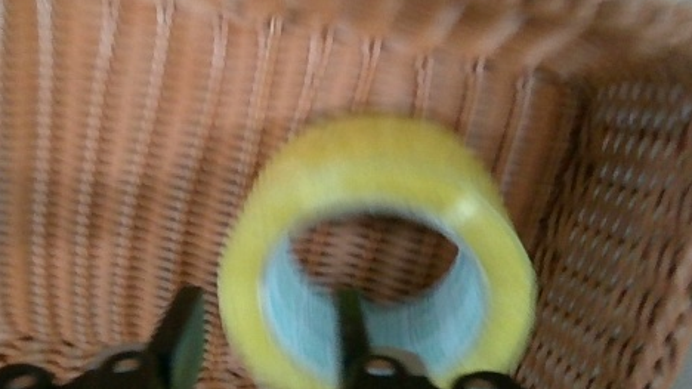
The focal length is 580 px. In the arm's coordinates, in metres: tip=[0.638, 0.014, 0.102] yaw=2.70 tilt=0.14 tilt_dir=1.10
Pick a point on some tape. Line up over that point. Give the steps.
Tape: at (408, 169)
Spot straight below the gripper: (275, 266)
Offset right in the picture ≈ 0.047 m
Offset up in the picture ≈ 0.040 m
Picture right, in the arm's axes = (cos(yaw), sin(yaw)) = (cos(2.70), sin(2.70)) = (-0.904, 0.427)
Picture up, in the arm's axes = (-sin(yaw), cos(yaw)) = (-0.427, -0.904)
Move = offset right · picture right + offset up · picture up = 0.047 · (-0.904, 0.427) + 0.040 · (-0.427, -0.904) = (-0.060, -0.016) m
Goal = tip + move = (0.638, 0.014) + (-0.060, -0.016) = (0.578, -0.002) m
Length of the move = √((-0.060)² + (-0.016)²) = 0.062 m
Lined up already (within 0.02 m)? 0.062 ≥ 0.02, so no
